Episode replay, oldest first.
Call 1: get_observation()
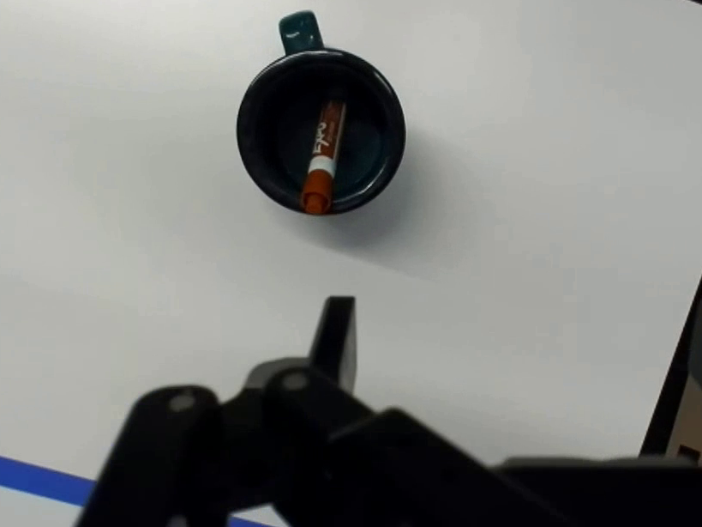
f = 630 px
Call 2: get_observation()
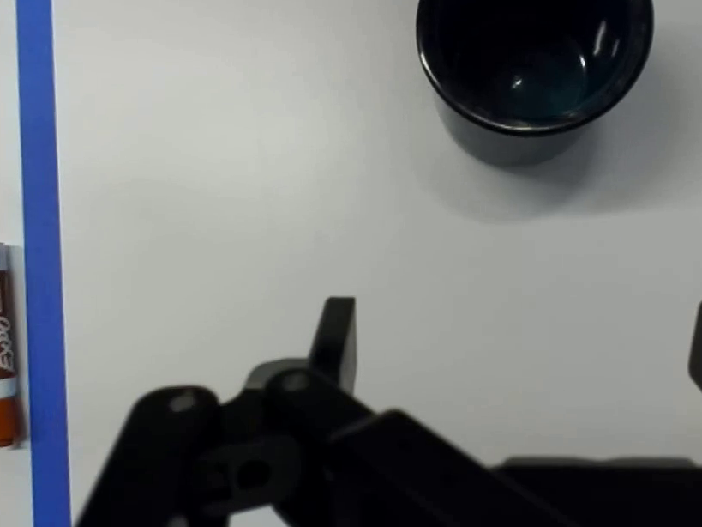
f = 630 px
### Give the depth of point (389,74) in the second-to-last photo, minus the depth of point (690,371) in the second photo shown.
12.7 inches

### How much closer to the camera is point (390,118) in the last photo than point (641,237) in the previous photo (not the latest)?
4.7 inches

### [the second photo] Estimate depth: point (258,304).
About 15.0 inches

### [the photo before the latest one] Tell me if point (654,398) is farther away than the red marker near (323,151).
Yep

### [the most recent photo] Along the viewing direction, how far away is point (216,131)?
About 15.3 inches

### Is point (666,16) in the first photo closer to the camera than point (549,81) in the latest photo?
Nope

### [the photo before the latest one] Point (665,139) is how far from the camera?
About 19.0 inches

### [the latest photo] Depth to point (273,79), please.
About 15.1 inches

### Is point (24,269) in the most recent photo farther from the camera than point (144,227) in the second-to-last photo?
Nope

